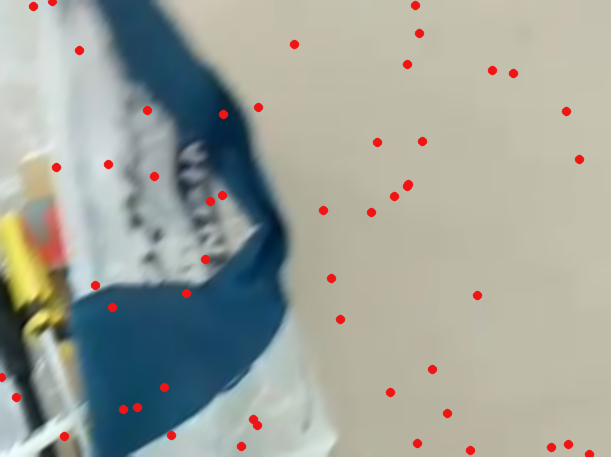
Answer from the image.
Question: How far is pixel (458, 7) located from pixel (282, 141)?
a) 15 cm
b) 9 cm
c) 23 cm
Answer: a

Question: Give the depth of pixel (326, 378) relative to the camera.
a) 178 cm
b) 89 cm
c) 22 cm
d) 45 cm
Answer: d

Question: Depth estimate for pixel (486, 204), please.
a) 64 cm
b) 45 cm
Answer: b

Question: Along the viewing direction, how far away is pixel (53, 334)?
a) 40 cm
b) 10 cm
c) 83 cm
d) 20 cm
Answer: a

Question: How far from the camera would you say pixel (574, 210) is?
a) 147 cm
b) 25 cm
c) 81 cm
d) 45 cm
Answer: d

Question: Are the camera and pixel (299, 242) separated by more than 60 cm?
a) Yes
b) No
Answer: b

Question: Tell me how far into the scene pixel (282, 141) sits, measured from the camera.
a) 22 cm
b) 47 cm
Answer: b

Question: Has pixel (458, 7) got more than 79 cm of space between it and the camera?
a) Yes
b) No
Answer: b

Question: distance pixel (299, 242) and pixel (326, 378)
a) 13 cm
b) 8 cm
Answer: b

